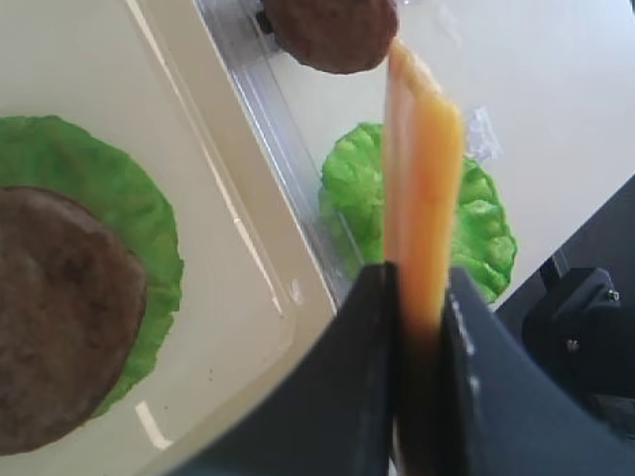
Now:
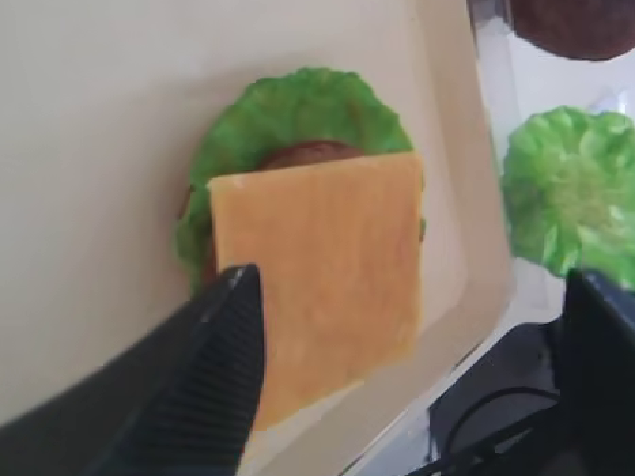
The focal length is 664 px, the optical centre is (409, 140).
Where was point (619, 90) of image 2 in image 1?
[482, 107]
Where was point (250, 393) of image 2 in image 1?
on the gripper
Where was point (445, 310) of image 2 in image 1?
[271, 358]
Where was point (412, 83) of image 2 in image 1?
[175, 124]
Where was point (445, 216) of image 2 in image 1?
[251, 257]
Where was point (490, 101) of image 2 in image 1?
[264, 128]
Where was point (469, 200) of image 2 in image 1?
[274, 235]
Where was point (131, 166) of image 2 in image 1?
out of view
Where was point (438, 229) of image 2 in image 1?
[243, 270]
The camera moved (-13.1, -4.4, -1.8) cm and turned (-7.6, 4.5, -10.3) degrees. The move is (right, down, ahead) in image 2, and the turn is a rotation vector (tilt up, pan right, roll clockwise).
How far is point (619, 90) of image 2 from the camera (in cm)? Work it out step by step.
Same point in image 1: (482, 107)
Lens distortion: small
Without the rotation = (482, 107) rotated by (7.6, -4.5, 10.3) degrees = (443, 28)
Disparity in x = 443 - 619 = -176 px
Pixels from centre = 443 - 409 = 34 px
Depth = (focal length × move right - pixels from centre × move ahead) / disparity = (664 × (-13.1) - 34 × (-1.8)) / (-176) = (-8698.4 - (-61.2)) / (-176) = -8637.2 / (-176) = 49.1 cm
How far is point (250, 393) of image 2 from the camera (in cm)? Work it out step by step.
Same point in image 1: it moves with the camera, so can't triangulate
Depth ≈ 11.1 cm
